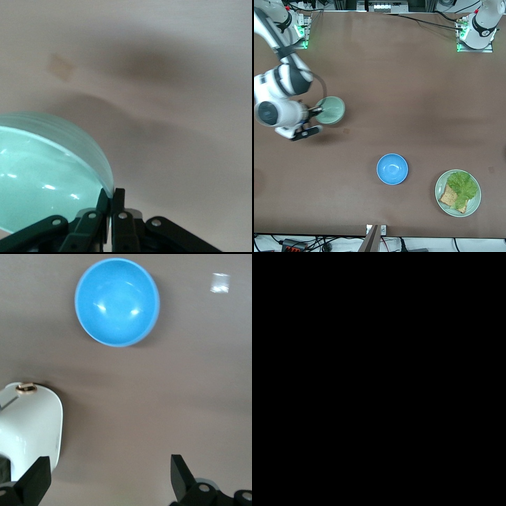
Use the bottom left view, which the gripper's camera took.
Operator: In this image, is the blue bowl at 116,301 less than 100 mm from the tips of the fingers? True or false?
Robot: False
